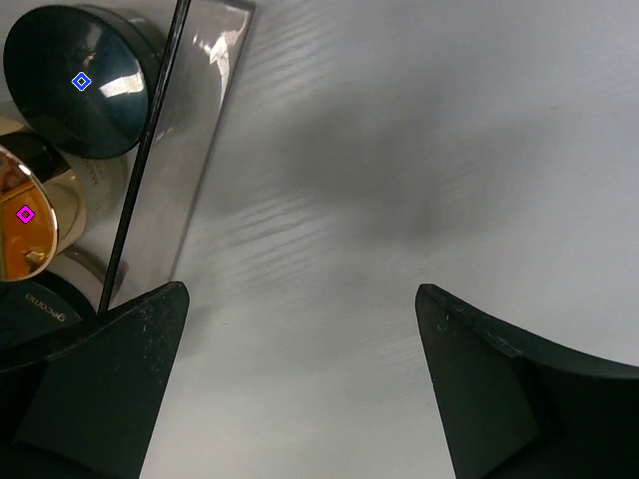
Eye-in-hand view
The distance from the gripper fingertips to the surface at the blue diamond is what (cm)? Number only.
10.1
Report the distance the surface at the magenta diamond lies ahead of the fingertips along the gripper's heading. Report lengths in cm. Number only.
0.5
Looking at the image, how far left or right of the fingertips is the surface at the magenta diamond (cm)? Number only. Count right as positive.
-8.9
